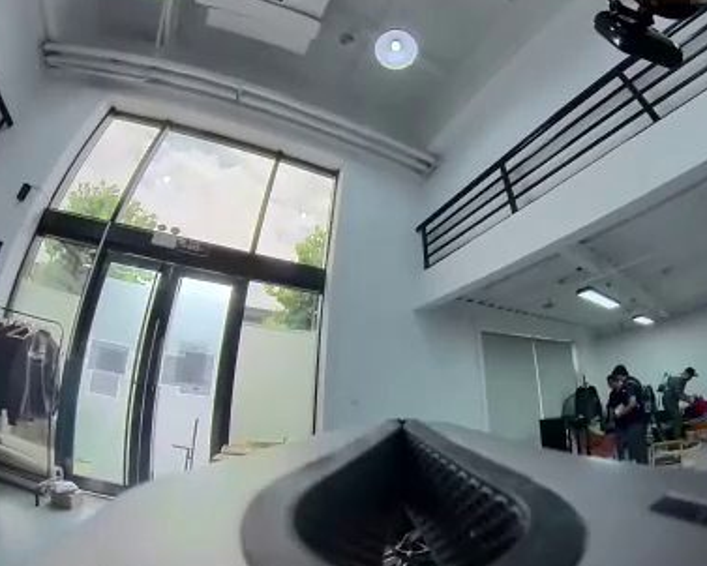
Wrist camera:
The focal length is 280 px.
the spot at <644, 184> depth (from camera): 1.2 metres
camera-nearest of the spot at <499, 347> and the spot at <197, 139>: the spot at <197, 139>
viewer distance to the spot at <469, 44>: 3.1 metres
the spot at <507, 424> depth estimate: 3.6 metres
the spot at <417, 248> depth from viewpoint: 4.0 metres
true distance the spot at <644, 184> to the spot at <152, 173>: 4.8 metres
